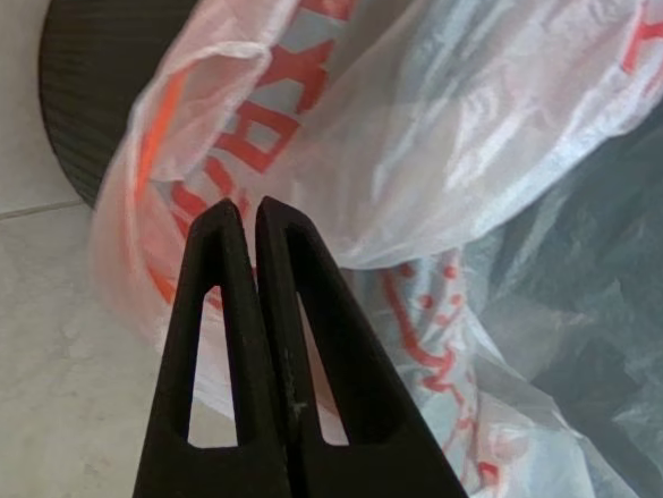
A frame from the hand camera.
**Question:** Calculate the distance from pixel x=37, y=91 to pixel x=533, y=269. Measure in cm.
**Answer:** around 24.7 centimetres

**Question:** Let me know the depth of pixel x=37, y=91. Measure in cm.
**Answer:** around 35.2 centimetres

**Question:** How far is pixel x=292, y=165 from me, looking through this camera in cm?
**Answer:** around 14.7 centimetres

